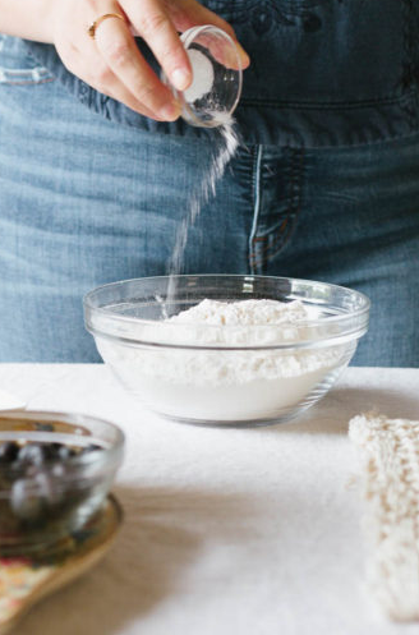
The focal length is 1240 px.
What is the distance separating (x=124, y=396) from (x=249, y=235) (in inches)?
10.9

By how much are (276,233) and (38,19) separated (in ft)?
0.98

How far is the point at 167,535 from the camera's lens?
0.61 meters

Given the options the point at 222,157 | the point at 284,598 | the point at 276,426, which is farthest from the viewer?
the point at 222,157

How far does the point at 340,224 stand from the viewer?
1.11 metres

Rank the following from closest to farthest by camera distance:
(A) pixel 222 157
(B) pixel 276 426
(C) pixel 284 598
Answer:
(C) pixel 284 598, (B) pixel 276 426, (A) pixel 222 157

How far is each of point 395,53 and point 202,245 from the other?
24 cm

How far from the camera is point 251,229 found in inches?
42.8

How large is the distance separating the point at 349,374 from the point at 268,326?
18cm

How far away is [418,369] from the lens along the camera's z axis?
0.94 metres

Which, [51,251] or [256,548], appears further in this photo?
[51,251]

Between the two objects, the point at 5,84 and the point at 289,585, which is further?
the point at 5,84

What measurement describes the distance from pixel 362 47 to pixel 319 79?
5 centimetres

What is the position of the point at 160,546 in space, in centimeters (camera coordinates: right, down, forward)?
(-2, 11, 60)

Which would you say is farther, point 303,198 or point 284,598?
point 303,198

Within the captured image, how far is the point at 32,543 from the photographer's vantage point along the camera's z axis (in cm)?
54

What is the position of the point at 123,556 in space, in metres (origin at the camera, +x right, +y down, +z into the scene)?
(-0.04, 0.11, 0.58)

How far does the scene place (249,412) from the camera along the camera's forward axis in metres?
0.78

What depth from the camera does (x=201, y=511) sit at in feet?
2.12

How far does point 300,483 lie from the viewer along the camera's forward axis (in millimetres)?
694

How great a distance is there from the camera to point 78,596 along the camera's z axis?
0.54 m

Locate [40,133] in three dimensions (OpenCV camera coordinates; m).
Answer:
(-0.15, -0.17, 1.10)

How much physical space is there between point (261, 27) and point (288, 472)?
49 centimetres
